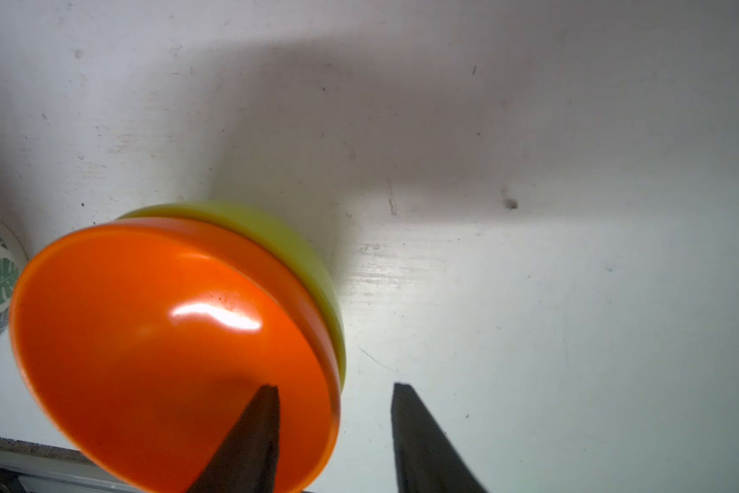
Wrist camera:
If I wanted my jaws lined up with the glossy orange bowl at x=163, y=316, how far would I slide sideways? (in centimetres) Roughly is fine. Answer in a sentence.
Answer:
The left-right offset of the glossy orange bowl at x=163, y=316 with respect to the end effector is 8 cm left.
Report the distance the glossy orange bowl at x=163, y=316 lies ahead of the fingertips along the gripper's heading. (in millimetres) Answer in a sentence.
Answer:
Looking down the gripper's axis, the fingertips are behind the glossy orange bowl at x=163, y=316 by 39 mm.
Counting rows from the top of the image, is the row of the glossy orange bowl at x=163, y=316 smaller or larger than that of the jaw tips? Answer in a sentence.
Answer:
The row number is smaller for the glossy orange bowl at x=163, y=316.
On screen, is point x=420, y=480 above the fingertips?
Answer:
No.
